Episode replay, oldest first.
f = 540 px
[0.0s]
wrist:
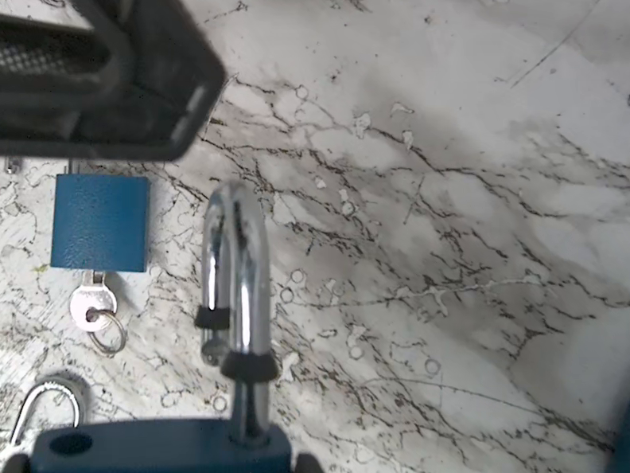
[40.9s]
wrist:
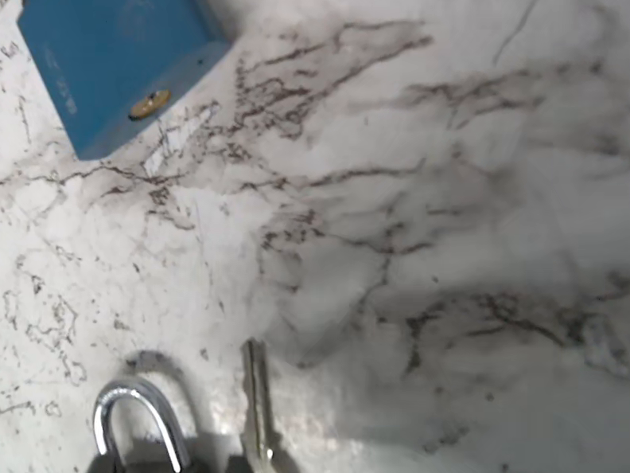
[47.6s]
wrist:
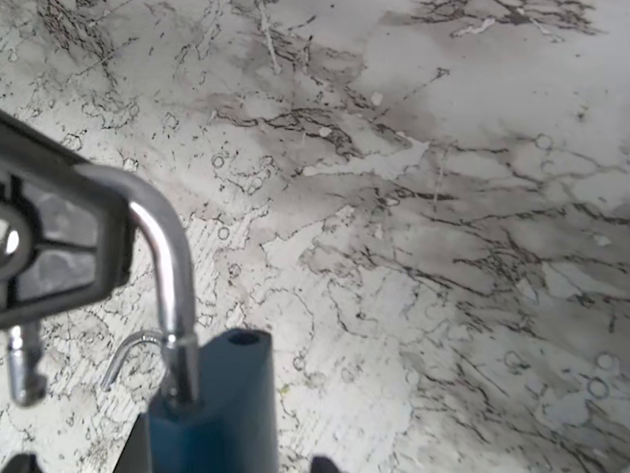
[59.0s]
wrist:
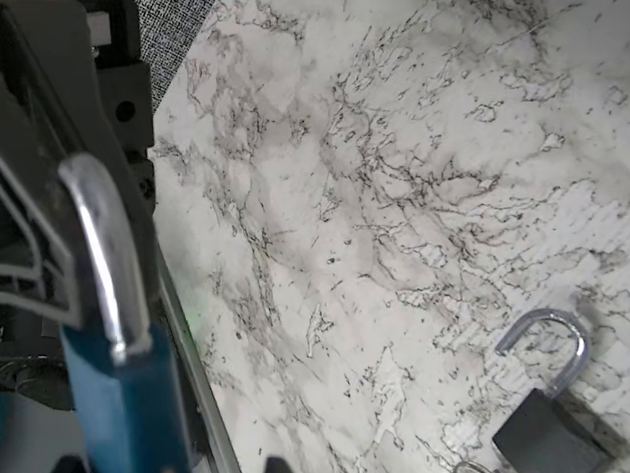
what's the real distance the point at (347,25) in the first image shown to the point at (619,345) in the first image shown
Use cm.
15.5 cm

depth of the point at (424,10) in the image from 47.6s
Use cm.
23.1 cm

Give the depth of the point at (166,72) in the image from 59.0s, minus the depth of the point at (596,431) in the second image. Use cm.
54.0 cm

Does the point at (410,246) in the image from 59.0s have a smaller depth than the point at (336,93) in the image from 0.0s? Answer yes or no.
No

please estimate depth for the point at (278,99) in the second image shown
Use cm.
11.2 cm

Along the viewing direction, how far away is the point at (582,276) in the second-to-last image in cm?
20.6 cm

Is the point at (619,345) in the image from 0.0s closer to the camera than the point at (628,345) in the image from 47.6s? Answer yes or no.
No

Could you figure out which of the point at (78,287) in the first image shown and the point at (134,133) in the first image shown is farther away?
The point at (78,287) in the first image shown

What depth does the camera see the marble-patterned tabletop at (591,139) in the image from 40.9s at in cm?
9.9 cm

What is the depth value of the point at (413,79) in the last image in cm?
34.8 cm

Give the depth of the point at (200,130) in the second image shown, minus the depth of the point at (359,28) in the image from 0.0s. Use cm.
-10.8 cm

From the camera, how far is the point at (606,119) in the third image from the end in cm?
9.8 cm

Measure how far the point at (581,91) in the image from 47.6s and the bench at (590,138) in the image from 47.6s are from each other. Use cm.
1.6 cm

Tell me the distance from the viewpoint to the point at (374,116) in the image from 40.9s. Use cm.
10.8 cm

